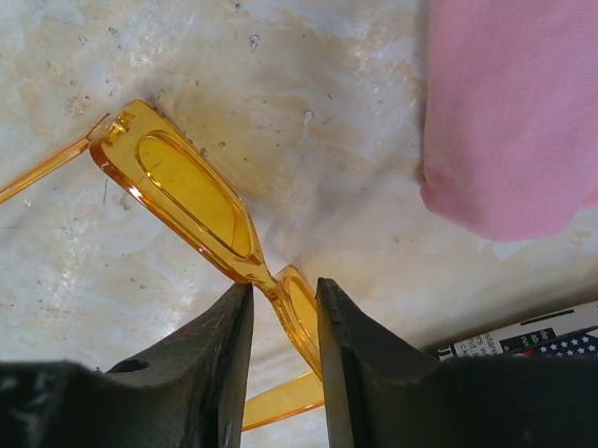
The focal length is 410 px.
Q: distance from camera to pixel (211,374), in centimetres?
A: about 7.3 cm
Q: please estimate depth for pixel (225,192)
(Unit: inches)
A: about 5.9 in
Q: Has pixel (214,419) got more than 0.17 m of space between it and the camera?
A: no
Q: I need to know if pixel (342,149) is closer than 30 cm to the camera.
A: yes
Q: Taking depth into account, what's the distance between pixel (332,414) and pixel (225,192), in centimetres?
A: about 8.5 cm
